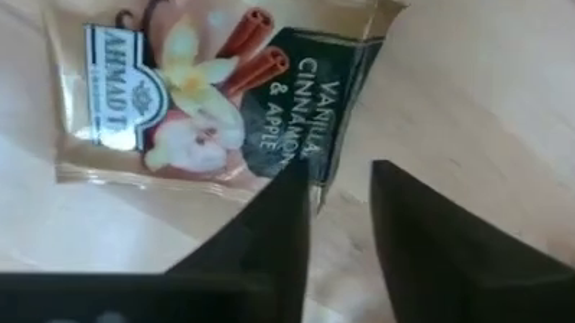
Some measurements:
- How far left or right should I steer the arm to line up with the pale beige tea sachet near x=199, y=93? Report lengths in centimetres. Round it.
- Left by 3 cm
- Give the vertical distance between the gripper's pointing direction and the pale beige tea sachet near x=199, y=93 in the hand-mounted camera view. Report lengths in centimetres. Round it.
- Up by 2 cm
